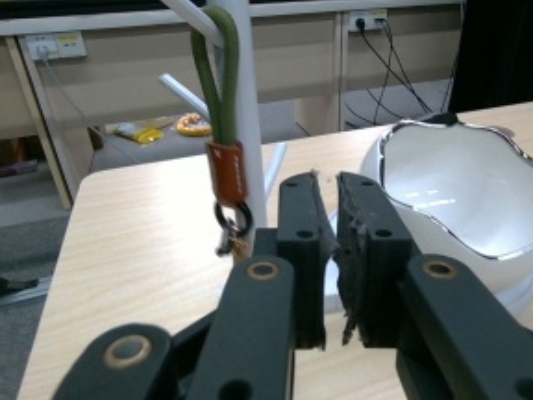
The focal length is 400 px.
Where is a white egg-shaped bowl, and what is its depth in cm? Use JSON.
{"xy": [474, 195], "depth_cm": 32.6}
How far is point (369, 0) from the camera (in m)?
1.573
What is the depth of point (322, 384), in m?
0.236
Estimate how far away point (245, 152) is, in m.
0.218
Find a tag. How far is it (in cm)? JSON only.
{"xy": [224, 154], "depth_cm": 20.2}
